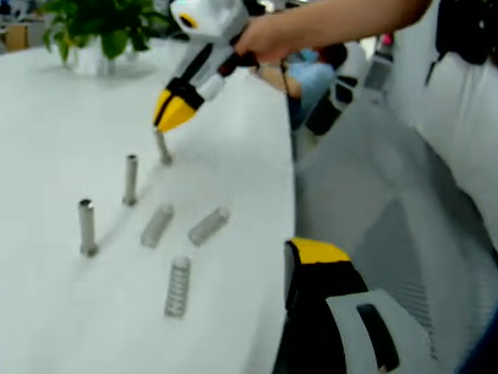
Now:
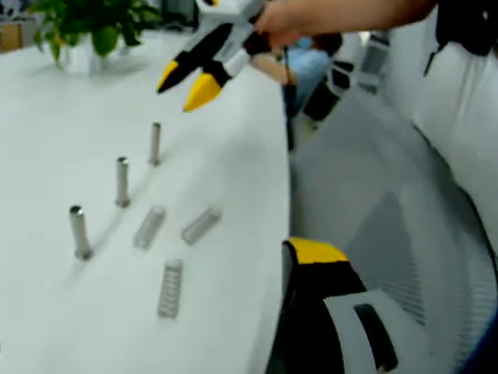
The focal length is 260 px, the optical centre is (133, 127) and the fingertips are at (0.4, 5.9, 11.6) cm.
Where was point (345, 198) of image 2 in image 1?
[350, 204]
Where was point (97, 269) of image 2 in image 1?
[102, 266]
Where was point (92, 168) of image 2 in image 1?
[99, 166]
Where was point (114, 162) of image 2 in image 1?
[124, 159]
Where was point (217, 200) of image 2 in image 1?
[225, 201]
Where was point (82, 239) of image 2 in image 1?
[89, 234]
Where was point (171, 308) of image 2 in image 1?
[178, 307]
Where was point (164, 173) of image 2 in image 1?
[173, 173]
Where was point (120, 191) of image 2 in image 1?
[128, 189]
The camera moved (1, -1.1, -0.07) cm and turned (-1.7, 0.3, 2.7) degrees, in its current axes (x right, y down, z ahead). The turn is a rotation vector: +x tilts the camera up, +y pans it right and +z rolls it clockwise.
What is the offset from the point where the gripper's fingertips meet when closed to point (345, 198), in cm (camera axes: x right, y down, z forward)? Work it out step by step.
In image 1: (350, 204)
Lens distortion: noticeable, but triangulation still works here
With the camera's turn undone = (350, 204) rotated by (1.7, -0.3, -2.7) degrees = (349, 185)
Disparity in y = 185 - 198 = -13 px
Pixels from centre = 185 - 127 = 58 px
Depth = (focal length * move down - pixels from centre * move ahead) / disparity = (260 * (-1.1) - 58 * (-0.07)) / (-13) = (-286 - (-4.06)) / (-13) = -281.94 / (-13) = 21.7 cm
Right of the camera ≈ 24.4 cm
Down from the camera ≈ 8.1 cm
Offset = (right, down, depth) - fingertips = (24.4, 8.1, 21.7) - (0.4, 5.9, 11.6) = (24.0, 2.2, 10.1) cm
Between the fingers? no
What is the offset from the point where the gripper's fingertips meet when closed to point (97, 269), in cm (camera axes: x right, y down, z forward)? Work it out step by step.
In image 1: (102, 266)
Lens distortion: too large to triangulate
Estimated depth ≈ 20.1 cm
Right of the camera ≈ -3.2 cm
Down from the camera ≈ 12.3 cm
Offset = (right, down, depth) - fingertips = (-3.2, 12.3, 20.1) - (0.4, 5.9, 11.6) = (-3.6, 6.4, 8.5) cm
Between the fingers? no
